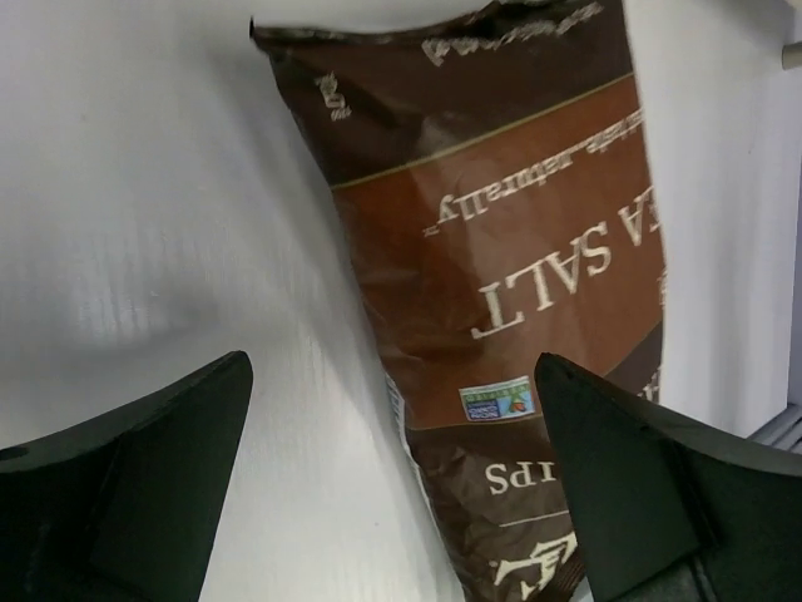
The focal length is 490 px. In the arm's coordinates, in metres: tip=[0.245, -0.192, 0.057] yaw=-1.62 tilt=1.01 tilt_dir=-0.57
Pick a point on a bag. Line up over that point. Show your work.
Bag: pixel (474, 141)
Where the gripper would land: (321, 351)
Offset right in the image ≈ 0.015 m
Offset up in the image ≈ 0.068 m
Image right, in the arm's axes = (cos(yaw), sin(yaw)) = (cos(-1.62), sin(-1.62)) = (-0.049, -0.999)
Image up, in the arm's axes = (-sin(yaw), cos(yaw)) = (0.999, -0.049)
Move = offset right × image right + offset up × image up = 0.015 × (-0.049, -0.999) + 0.068 × (0.999, -0.049) = (0.067, -0.018) m
Target = tip + move = (0.245, -0.192) + (0.067, -0.018) = (0.312, -0.210) m
Length of the move = √(0.067² + (-0.018)²) = 0.069 m
Lined up before the move (within 0.02 m)? 0.069 ≥ 0.02, so no
